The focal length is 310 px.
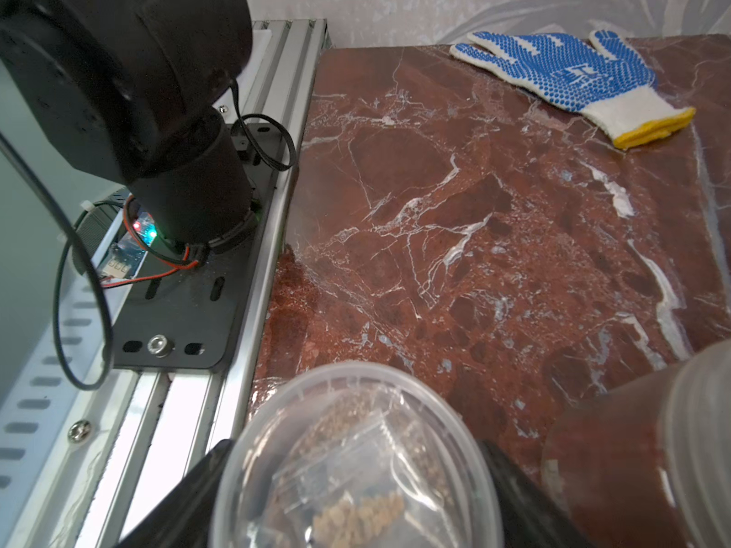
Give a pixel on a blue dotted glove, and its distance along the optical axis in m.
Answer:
[561, 76], 0.297 m

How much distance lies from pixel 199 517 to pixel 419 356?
12.1 cm

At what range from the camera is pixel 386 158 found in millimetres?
253

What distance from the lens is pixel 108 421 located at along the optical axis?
0.494 feet

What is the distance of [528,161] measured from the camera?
0.246 m

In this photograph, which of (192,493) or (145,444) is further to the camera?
(145,444)

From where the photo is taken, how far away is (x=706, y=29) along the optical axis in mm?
391

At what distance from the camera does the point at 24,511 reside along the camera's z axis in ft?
0.436

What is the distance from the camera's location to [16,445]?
147 mm

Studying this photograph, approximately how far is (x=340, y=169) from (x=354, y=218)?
0.167 ft

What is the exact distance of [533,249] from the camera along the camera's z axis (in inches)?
8.03

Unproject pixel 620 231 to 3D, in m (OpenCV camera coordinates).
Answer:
(0.167, -0.026, 0.209)

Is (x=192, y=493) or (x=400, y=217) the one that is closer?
(x=192, y=493)

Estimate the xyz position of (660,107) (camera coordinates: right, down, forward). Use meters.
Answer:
(0.239, -0.127, 0.261)

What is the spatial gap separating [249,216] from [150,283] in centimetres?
7.1

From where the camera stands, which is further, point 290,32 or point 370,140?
point 290,32

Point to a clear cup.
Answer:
[352,456]

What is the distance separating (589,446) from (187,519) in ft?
0.421

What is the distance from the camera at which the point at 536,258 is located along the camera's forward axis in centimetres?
20.0
